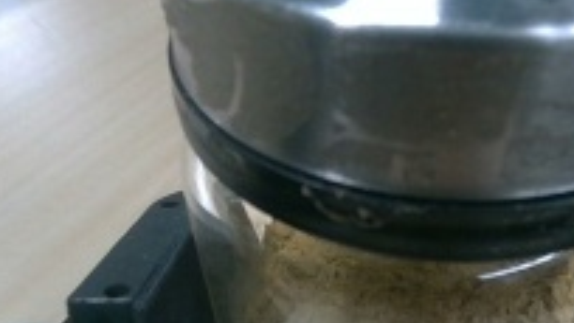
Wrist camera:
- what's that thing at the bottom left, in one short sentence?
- It's a black, angular hard part with a small round hole in it, probably part of the gripper.
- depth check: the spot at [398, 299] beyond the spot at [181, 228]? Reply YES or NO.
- NO
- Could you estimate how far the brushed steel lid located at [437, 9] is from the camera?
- 45 mm
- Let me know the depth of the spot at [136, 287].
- 74 mm
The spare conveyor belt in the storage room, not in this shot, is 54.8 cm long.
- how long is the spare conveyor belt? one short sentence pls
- The spare conveyor belt is 54.8 cm long.
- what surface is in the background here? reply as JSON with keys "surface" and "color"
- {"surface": "smooth, wood-look surface", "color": "light beige"}
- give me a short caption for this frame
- Close-up of a metal-topped clear container
